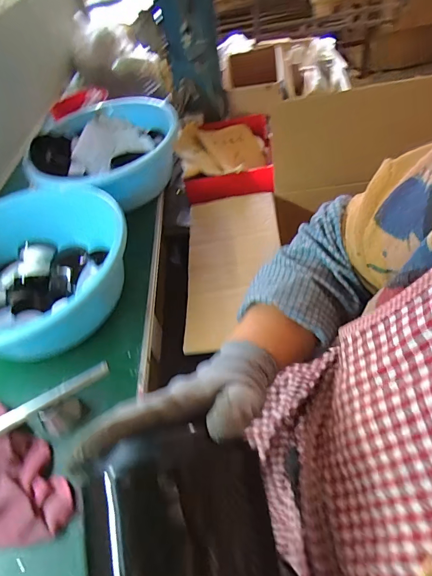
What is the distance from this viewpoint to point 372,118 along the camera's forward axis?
75.7 centimetres

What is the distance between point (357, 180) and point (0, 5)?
1117 mm

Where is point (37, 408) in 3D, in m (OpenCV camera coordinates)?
(-0.258, 0.174, 0.518)

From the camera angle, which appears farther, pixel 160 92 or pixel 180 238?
pixel 160 92

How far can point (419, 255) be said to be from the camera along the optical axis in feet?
0.849

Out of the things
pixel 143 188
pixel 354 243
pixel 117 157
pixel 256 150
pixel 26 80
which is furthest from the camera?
pixel 26 80

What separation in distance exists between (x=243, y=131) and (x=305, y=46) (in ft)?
3.199

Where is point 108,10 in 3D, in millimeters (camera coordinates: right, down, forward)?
(-661, -1715, 2219)

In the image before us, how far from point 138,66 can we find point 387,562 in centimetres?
149.4

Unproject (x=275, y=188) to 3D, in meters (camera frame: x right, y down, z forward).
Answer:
(0.139, -0.233, 0.842)

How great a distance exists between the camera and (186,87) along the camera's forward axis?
3.255 feet

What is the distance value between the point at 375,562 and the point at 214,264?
0.594 meters

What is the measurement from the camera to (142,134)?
961 mm

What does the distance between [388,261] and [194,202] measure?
629 millimetres

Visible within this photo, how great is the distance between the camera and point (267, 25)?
2.129m

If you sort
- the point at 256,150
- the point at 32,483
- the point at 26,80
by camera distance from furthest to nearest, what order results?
the point at 26,80 > the point at 256,150 > the point at 32,483

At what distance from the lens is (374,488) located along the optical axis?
23.6cm

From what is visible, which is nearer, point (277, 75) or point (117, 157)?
point (117, 157)

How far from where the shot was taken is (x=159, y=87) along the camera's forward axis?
1268mm

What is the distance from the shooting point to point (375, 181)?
0.323 meters

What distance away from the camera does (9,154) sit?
51.66 inches

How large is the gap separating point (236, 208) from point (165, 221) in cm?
21.8

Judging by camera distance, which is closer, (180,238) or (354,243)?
(354,243)
